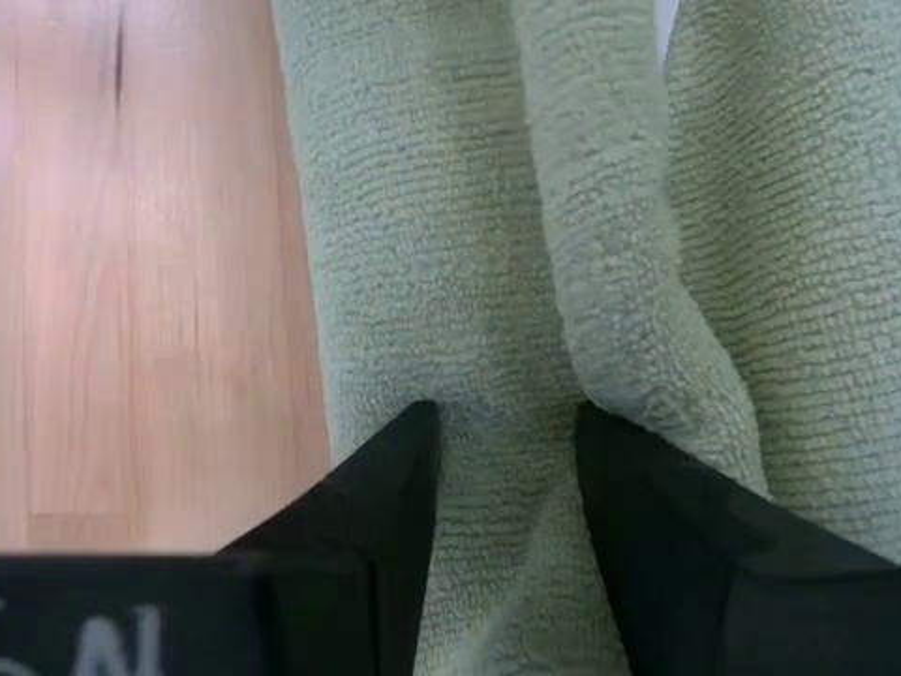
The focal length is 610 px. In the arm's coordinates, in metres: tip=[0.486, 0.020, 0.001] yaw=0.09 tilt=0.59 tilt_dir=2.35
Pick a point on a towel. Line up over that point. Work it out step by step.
Towel: at (727, 246)
Going straight down, the gripper lands at: (519, 443)
Gap right in the image ≈ 0.035 m
Gap up in the image ≈ 0.033 m
Image right, in the arm's axes = (cos(yaw), sin(yaw)) = (cos(0.09), sin(0.09)) = (0.996, 0.090)
Image up, in the arm's axes = (-sin(yaw), cos(yaw)) = (-0.090, 0.996)
Move = gap right * image right + gap up * image up = 0.035 * (0.996, 0.090) + 0.033 * (-0.090, 0.996) = (0.032, 0.036) m
Target = tip + move = (0.486, 0.020) + (0.032, 0.036) = (0.518, 0.056) m
Distance to move = sqrt(0.032^2 + 0.036^2) = 0.048 m
Lined up to begin with (within 0.02 m)? 0.048 >= 0.02, so no
